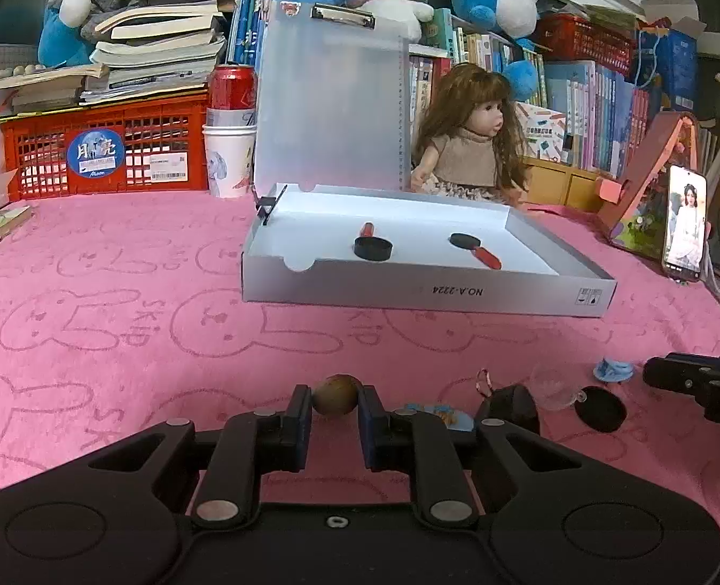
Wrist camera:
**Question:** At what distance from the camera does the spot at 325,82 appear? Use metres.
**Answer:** 0.534 metres

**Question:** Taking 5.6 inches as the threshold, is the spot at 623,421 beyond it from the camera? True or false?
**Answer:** true

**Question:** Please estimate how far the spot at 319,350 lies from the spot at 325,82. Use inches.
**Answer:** 18.1 inches

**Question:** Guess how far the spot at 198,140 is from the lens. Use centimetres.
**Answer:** 52.4 centimetres

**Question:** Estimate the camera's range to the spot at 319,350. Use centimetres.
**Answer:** 23.2 centimetres

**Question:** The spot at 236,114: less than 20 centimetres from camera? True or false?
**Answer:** false

